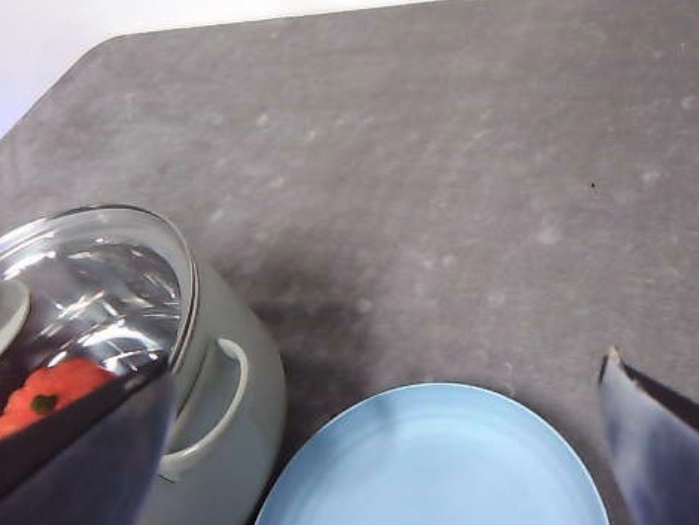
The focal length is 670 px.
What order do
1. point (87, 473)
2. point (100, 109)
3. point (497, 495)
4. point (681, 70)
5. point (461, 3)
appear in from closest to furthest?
point (87, 473)
point (497, 495)
point (681, 70)
point (461, 3)
point (100, 109)

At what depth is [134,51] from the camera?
98.0 centimetres

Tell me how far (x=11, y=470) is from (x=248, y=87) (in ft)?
2.442

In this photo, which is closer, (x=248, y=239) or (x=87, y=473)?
(x=87, y=473)

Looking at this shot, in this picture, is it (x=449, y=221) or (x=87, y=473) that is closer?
(x=87, y=473)

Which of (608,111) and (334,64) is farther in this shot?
(334,64)

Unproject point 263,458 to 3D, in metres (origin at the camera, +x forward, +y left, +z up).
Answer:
(0.402, 0.050, -0.115)

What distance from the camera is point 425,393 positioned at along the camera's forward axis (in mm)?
415

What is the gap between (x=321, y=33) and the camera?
0.813m

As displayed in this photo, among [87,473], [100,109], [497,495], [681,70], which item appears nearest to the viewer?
[87,473]

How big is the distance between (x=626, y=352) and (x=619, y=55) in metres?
0.304

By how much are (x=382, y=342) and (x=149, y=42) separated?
699 millimetres

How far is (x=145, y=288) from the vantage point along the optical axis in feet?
1.556

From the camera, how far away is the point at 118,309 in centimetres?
49.2

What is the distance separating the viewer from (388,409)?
1.386 ft

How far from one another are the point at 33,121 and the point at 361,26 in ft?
1.575

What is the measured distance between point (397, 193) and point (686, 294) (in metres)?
0.248

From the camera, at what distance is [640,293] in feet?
1.398

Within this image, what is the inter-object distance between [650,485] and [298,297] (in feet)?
1.444

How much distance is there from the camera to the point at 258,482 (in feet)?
1.320

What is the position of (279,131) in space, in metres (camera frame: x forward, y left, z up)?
(0.704, 0.073, 0.137)

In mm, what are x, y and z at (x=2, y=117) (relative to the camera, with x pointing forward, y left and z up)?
(1339, 669, 282)

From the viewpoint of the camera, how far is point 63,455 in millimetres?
94
